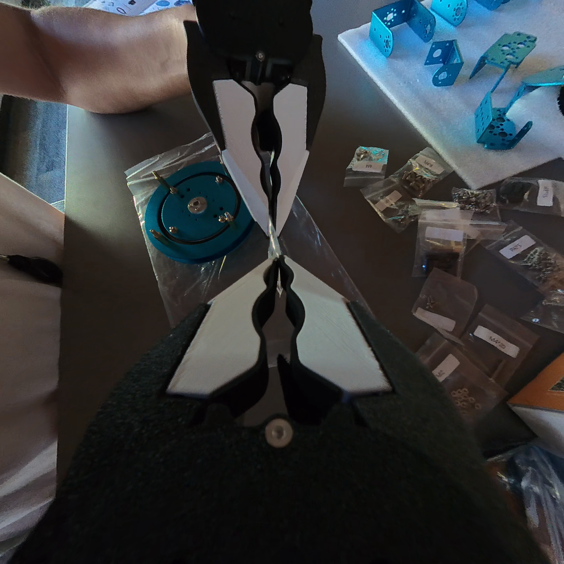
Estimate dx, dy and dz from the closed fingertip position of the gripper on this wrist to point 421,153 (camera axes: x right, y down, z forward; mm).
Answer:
(154, -126, 109)

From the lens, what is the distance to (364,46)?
32.9 cm

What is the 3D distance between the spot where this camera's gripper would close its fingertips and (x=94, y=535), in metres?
0.13

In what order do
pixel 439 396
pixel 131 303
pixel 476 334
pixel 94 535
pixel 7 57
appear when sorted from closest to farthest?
pixel 94 535
pixel 439 396
pixel 476 334
pixel 131 303
pixel 7 57

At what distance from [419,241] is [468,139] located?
14.2 cm

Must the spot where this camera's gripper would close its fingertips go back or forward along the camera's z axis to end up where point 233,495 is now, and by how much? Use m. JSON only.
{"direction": "back", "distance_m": 0.109}

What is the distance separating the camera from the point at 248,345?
7.7cm

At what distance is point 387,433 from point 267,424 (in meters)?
0.03

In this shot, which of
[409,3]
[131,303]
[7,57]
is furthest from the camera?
[409,3]

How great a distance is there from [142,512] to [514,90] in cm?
44.7

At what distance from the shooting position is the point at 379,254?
0.23 meters

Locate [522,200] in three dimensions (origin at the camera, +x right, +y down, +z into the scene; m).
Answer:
(0.227, -0.077, 0.223)

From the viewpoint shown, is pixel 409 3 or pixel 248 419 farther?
pixel 409 3

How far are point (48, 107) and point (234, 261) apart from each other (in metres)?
2.62

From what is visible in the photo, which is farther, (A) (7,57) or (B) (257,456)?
(A) (7,57)

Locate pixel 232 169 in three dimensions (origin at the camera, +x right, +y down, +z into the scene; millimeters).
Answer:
(-33, -76, 160)

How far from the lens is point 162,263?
25.7 centimetres

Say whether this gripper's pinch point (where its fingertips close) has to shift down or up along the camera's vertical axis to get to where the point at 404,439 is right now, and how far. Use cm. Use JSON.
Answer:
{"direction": "down", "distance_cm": 5.1}

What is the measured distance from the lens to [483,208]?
0.23m

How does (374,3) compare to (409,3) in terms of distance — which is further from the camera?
(374,3)

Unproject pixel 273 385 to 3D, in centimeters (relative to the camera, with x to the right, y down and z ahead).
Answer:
(-0.7, 8.8, 20.0)

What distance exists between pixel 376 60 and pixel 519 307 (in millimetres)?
346

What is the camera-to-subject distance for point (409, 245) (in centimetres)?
22.7

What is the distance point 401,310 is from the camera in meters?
0.21

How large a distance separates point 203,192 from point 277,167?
121 millimetres

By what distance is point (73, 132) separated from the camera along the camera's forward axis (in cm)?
35.9

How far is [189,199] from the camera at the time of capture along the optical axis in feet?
0.82
